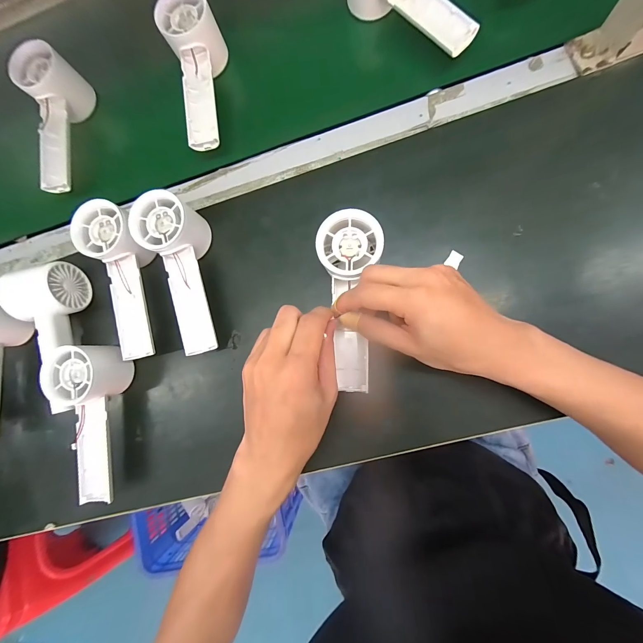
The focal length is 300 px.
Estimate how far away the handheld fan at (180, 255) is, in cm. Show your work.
Edges: (145, 192), (216, 349)
Real size ≈ 18.0 cm
Size in the image = √((216 − 145)² + (349 − 192)²) = 172 px
Distance from the camera = focal length × real size / size in the image = 300 × 18.0 / 172 = 31.4 cm
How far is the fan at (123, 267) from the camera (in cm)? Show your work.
Edges: (86, 201), (153, 354)
Real size ≈ 17.6 cm
Size in the image = √((153 − 86)² + (354 − 201)²) = 167 px
Distance from the camera = focal length × real size / size in the image = 300 × 17.6 / 167 = 31.6 cm
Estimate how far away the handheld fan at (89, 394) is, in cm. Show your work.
Edges: (87, 345), (87, 503)
Real size ≈ 16.4 cm
Size in the image = 503 − 345 = 158 px
Distance from the camera = focal length × real size / size in the image = 300 × 16.4 / 158 = 31.1 cm
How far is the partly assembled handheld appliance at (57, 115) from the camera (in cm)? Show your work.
Edges: (27, 40), (70, 191)
Real size ≈ 18.2 cm
Size in the image = √((70 − 27)² + (191 − 40)²) = 157 px
Distance from the camera = focal length × real size / size in the image = 300 × 18.2 / 157 = 34.8 cm
